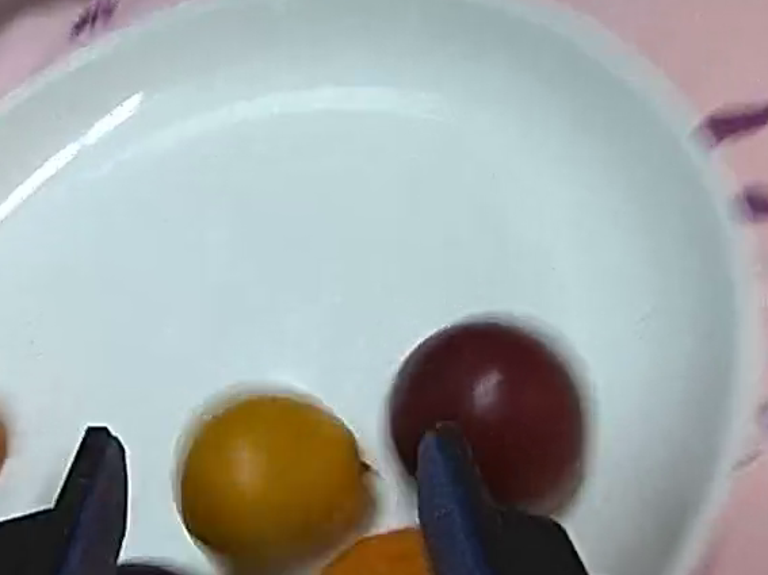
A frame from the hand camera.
Against the dark plum, is the plate at pixel (291, 195) positioned right or left in this shot? Answer: left
As seen in the frame, should the yellow-orange fruit at pixel (278, 472) be carried up or down to reach the plate at pixel (291, 195)? Answer: up
Which way across the photo must the yellow-orange fruit at pixel (278, 472) be dragged so that it reaches the dark plum? Answer right or left. Answer: right
